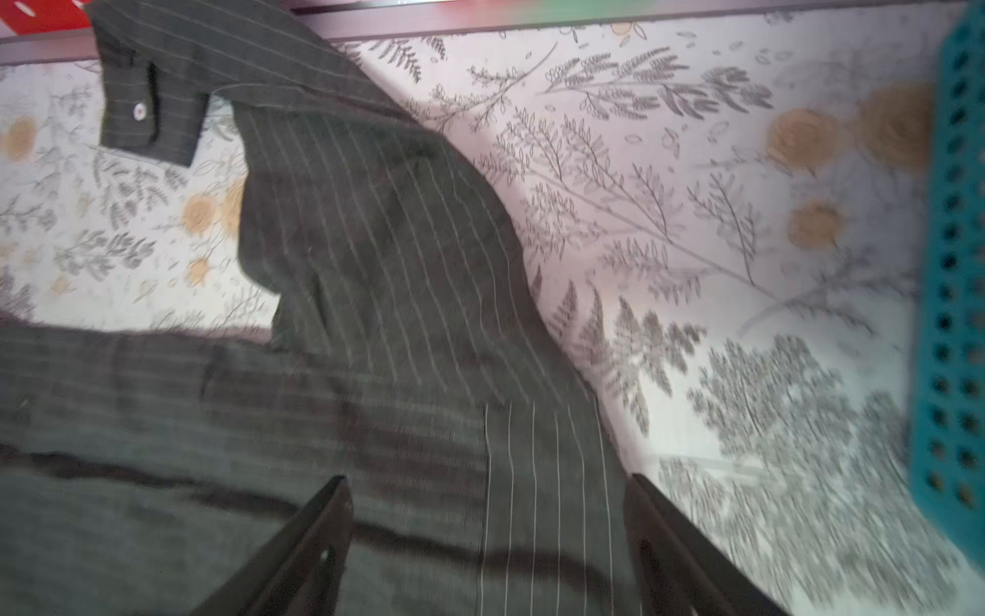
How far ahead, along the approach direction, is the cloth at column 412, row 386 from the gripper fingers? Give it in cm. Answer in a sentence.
In the pointing direction, the distance still to close between the jaws and the cloth at column 412, row 386 is 9.0 cm.
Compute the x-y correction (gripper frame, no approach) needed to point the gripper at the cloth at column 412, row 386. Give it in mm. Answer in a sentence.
The gripper should go 39 mm to the left and 39 mm down.
